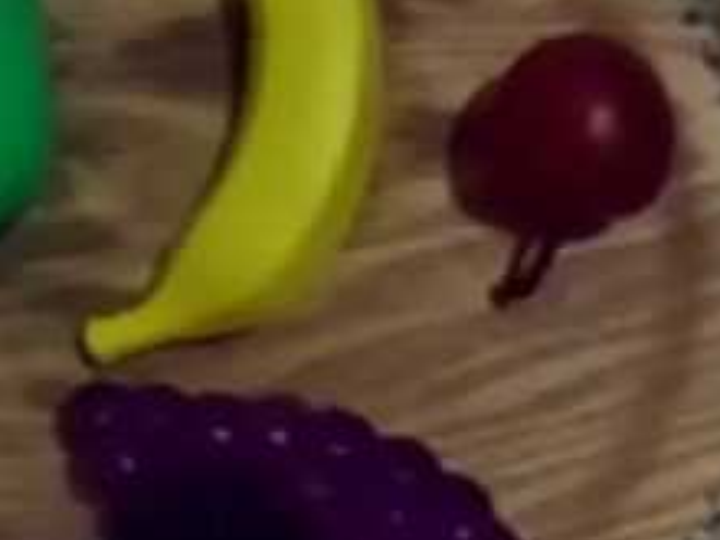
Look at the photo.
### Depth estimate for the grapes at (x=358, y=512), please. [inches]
About 11.2 inches.

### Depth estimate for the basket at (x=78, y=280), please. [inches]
I can't find the basket in this picture.

